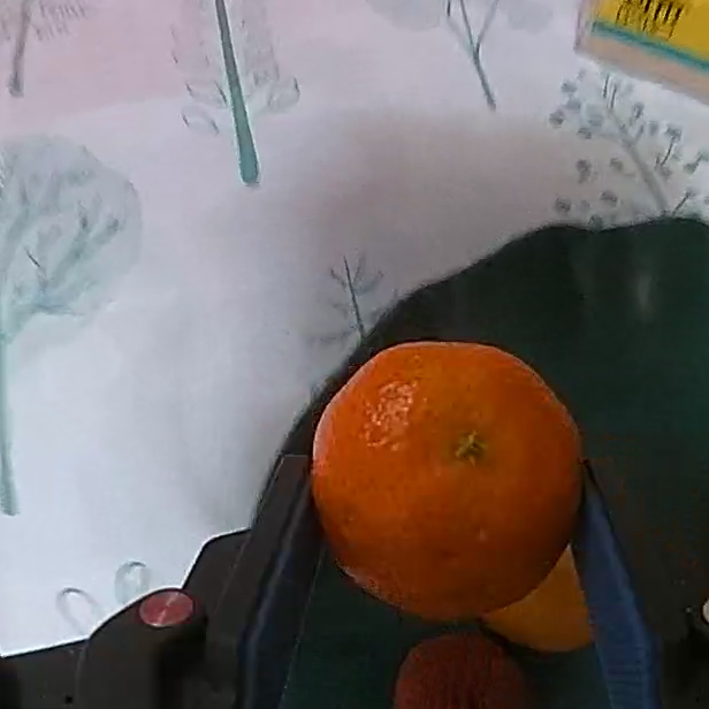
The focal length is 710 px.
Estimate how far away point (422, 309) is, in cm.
17.7
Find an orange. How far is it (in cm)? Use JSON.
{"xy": [443, 451], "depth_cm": 9.7}
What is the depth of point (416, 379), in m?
0.104
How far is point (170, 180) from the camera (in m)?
0.214
